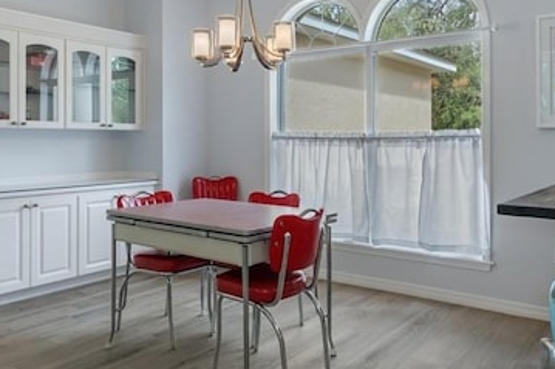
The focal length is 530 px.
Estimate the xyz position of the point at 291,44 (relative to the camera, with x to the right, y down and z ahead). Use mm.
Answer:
(77, -777, 2865)

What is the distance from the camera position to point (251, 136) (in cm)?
499

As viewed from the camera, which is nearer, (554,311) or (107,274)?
(554,311)

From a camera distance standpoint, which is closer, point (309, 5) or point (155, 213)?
point (155, 213)

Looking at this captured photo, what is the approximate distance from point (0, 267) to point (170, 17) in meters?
2.56

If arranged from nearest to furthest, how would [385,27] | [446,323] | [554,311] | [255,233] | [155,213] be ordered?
[554,311] → [255,233] → [155,213] → [446,323] → [385,27]

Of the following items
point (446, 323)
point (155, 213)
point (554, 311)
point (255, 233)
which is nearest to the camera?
point (554, 311)

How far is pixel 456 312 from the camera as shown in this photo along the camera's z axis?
12.3ft

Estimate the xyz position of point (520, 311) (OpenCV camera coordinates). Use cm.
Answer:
(164, 85, 364)

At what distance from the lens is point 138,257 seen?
335 cm

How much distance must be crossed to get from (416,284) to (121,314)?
216cm

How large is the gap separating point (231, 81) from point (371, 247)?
6.84 ft

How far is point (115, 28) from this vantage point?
5.04 metres

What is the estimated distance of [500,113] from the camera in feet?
11.9

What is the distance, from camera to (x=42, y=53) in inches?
167

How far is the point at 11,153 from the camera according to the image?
4.39 m

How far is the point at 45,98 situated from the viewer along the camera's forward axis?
14.1 ft

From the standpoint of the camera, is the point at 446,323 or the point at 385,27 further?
the point at 385,27

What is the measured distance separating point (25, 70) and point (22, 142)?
66cm

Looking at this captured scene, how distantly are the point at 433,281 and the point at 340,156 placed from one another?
48.4 inches

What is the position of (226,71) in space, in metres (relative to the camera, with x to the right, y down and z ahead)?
(-0.50, -1.11, 5.10)

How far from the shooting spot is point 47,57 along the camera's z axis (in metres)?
4.26

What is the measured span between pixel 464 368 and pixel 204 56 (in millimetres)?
2202
